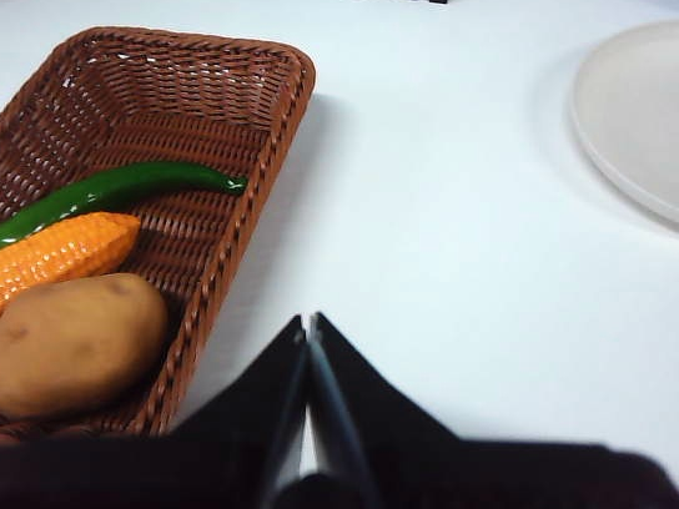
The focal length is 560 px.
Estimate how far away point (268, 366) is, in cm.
10.1
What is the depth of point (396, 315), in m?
0.331
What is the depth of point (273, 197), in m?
0.394
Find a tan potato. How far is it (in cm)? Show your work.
Location: (70, 343)
Endpoints: (55, 283), (80, 409)
Apparent size = sqrt((80 - 55)^2 + (409 - 283)^2) = 128 px
Real size ≈ 6.4 cm
Distance from the camera = focal length * real size / apparent size = 560 * 6.4 / 128 = 28.0 cm
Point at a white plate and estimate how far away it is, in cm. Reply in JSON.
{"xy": [637, 87], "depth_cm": 41.5}
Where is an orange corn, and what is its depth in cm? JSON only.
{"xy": [84, 246], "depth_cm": 31.3}
